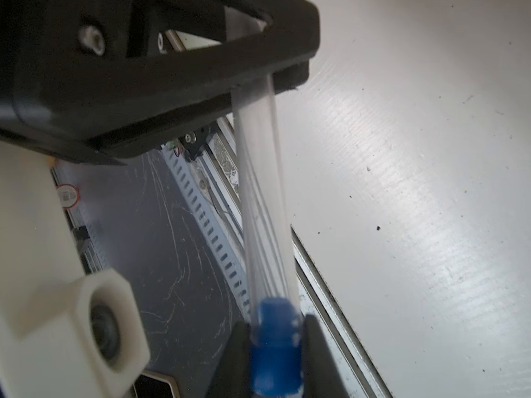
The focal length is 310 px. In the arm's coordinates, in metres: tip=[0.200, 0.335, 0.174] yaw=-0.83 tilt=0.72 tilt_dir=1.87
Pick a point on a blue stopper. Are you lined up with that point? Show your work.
Blue stopper: pixel (275, 360)
Spot straight below the gripper: (416, 202)
Gap right in the picture ≈ 0.010 m (as if seen from straight overhead; perspective puts the point's pixel left of the landing spot)
Gap up in the picture ≈ 0.005 m (as if seen from straight overhead; perspective puts the point's pixel below the landing spot)
Picture right, in the arm's axes = (cos(yaw), sin(yaw)) = (cos(-0.83), sin(-0.83)) = (0.675, -0.738)
Picture up, in the arm's axes = (-sin(yaw), cos(yaw)) = (0.738, 0.675)
Move = gap right × picture right + gap up × picture up = 0.010 × (0.675, -0.738) + 0.005 × (0.738, 0.675) = (0.010, -0.004) m
Target = tip + move = (0.200, 0.335) + (0.010, -0.004) = (0.210, 0.331) m
Length of the move = √(0.010² + (-0.004)²) = 0.011 m
Lined up (within 0.02 m)? 0.011 < 0.02, so yes
